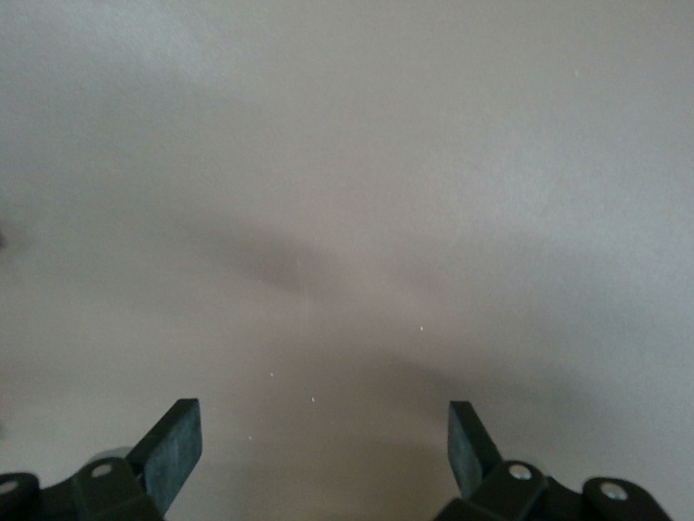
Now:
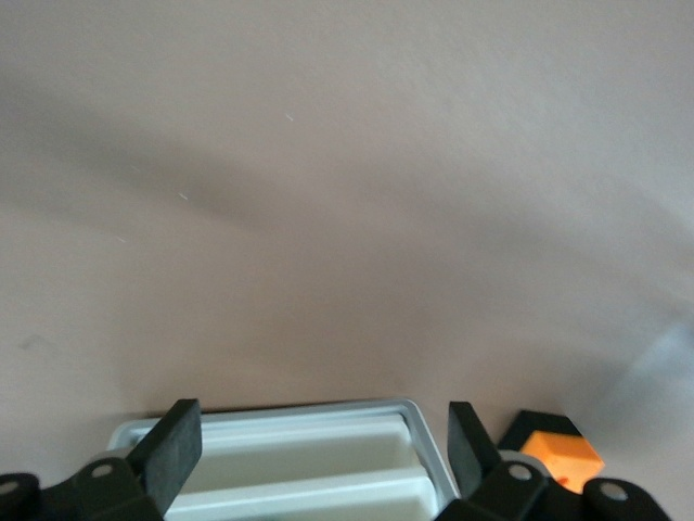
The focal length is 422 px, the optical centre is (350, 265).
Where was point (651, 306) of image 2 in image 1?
out of view
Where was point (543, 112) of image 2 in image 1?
out of view
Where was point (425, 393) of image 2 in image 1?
out of view
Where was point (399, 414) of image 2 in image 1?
out of view
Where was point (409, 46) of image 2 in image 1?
[546, 263]
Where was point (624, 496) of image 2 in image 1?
on the gripper
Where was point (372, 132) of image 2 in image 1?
[507, 342]
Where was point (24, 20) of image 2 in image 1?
[203, 261]
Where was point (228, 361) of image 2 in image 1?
out of view
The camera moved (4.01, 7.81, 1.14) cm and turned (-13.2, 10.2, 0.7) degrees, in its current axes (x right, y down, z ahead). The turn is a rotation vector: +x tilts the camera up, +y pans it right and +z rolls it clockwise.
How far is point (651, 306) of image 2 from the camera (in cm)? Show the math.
In image 1: out of view, so can't triangulate
Depth by eye ~ 43.2 cm
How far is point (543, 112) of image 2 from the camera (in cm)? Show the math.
In image 1: out of view, so can't triangulate
Depth by eye ~ 31.7 cm
